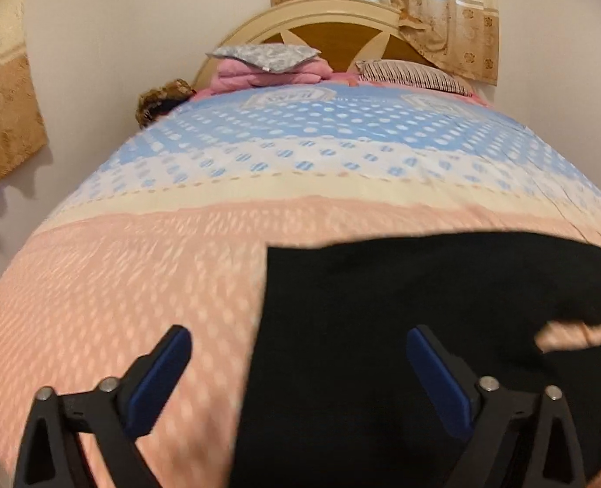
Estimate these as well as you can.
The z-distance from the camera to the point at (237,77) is 1046 mm.
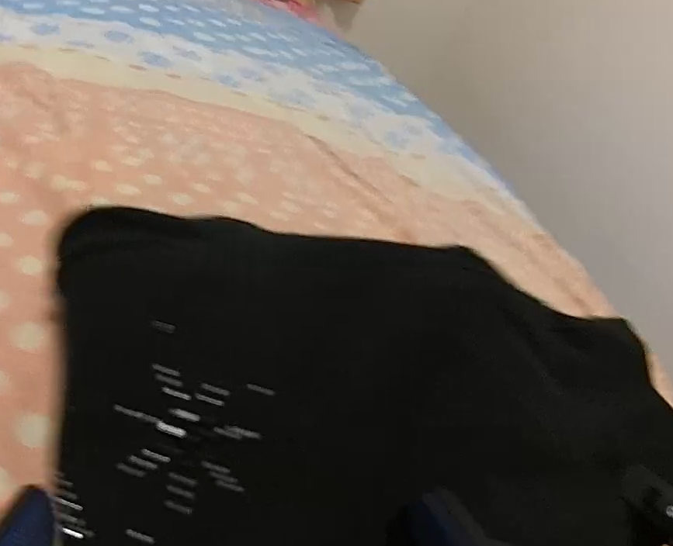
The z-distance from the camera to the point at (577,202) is 1404 mm.
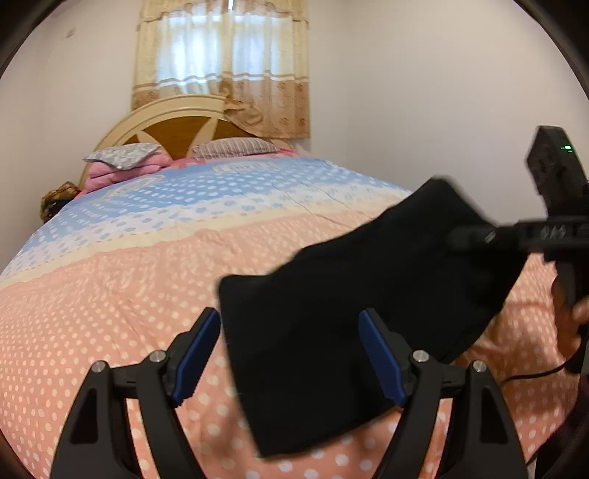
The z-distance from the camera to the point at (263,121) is 1607 mm.
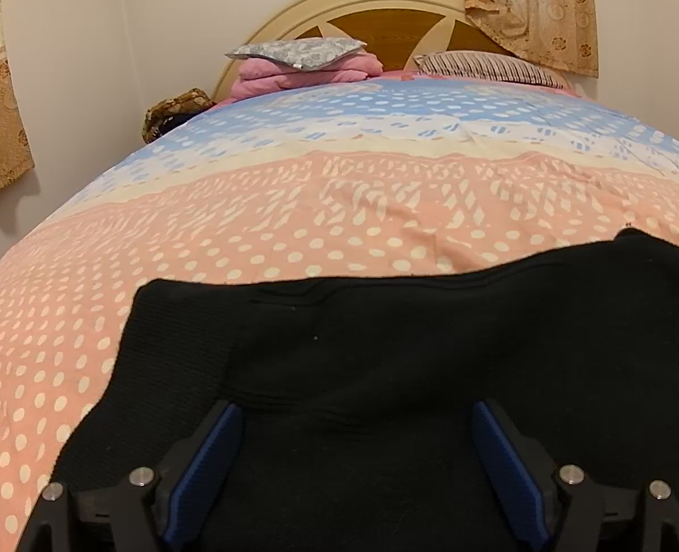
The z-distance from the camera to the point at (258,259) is 208 mm.
